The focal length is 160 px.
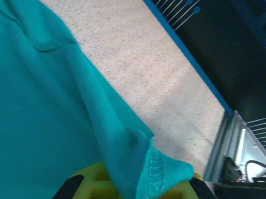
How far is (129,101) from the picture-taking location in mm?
327

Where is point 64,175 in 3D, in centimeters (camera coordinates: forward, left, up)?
(21.3, 9.2, -10.1)

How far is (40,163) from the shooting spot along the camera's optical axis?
203mm

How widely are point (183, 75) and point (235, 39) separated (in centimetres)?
19.2

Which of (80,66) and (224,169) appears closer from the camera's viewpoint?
(80,66)

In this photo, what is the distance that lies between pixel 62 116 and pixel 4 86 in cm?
8.2

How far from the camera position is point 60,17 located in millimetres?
310

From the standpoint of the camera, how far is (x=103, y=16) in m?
0.380

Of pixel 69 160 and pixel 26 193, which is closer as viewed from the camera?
pixel 26 193

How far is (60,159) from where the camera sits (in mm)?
216

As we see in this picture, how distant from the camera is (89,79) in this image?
0.781 feet

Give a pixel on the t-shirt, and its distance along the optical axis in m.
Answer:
(41, 104), 0.226 m

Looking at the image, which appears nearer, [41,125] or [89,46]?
[41,125]

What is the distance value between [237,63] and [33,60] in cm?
55.3

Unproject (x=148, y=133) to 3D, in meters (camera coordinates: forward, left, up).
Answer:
(0.321, -0.031, -0.067)

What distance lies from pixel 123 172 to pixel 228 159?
46.7cm

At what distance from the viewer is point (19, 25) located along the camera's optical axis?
0.251m

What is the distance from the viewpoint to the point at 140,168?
6.9 cm
